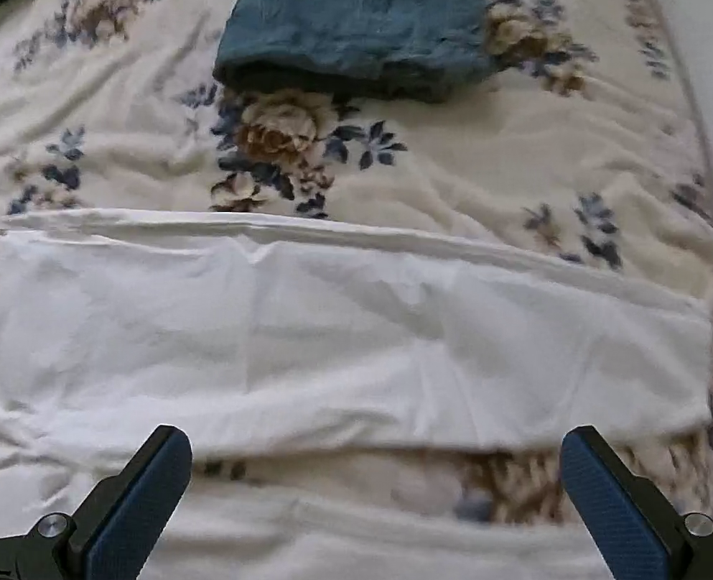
1. If I'm looking through this camera, how far away is the floral bedspread at [106, 116] in millimeters? Format: JSON
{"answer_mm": 208}
2. Checking: how far is the spot at pixel [138, 187] from my camera right now in millimeters? Format: JSON
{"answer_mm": 200}
3. I'd like to know the distance between the spot at pixel [306, 260] and the floral bedspread at [106, 116]. In millimeters, please. Format: JSON
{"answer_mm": 148}
4. Checking: how far is the spot at pixel [408, 487] from my camera right now in millimeters? Format: JSON
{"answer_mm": 179}
5. How far is the spot at pixel [322, 404] from the spot at pixel [408, 487] in millimeters? Format: JSON
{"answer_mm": 53}
6. i need the depth for the spot at pixel [306, 260]
In millimeters, please. Format: JSON
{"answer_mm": 196}
